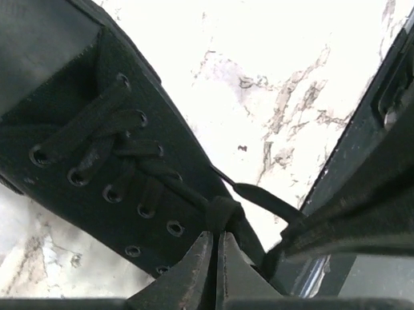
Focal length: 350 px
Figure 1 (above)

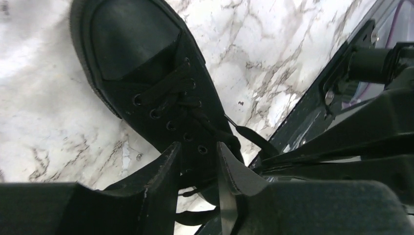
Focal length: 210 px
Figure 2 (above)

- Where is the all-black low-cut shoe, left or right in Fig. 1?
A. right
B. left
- B.
